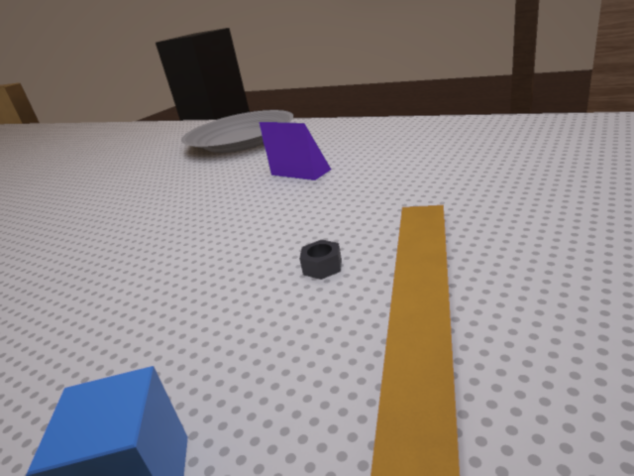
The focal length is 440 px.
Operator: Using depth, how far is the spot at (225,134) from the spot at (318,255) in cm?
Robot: 40
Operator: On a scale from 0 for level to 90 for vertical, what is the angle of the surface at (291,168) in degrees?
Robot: 90
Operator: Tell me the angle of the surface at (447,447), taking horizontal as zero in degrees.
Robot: 0
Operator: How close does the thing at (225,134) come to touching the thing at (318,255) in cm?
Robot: 28
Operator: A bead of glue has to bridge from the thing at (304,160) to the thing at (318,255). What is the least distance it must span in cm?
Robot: 14
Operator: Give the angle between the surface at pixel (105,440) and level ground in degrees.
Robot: 0
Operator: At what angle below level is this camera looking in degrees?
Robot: 29
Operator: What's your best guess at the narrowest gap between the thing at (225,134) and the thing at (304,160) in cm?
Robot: 8
